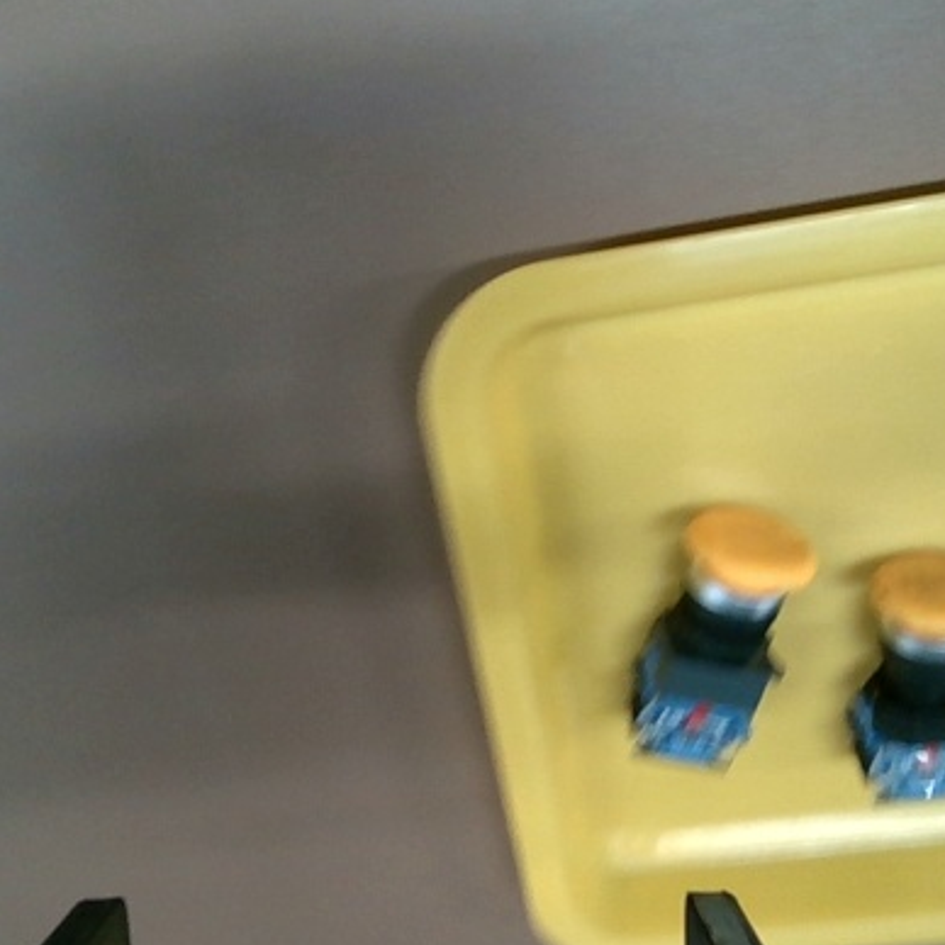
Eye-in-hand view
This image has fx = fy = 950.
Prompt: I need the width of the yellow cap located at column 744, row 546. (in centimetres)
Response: About 3.9 centimeters, judging by the image.

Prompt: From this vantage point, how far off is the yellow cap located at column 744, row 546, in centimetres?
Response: About 27.9 centimeters.

